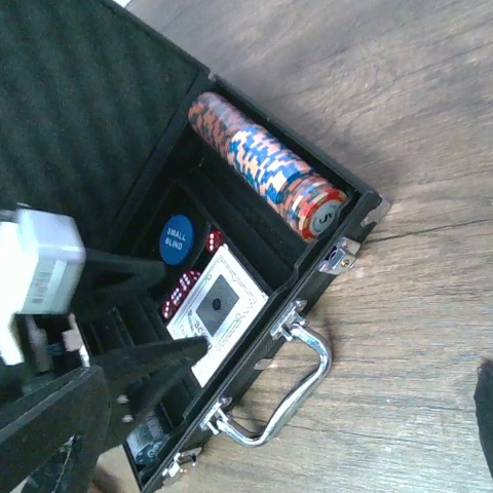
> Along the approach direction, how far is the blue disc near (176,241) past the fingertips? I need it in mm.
around 273 mm
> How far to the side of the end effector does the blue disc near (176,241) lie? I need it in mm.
108 mm left
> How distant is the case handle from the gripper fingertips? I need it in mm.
around 171 mm
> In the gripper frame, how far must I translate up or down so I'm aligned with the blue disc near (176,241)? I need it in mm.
85 mm down
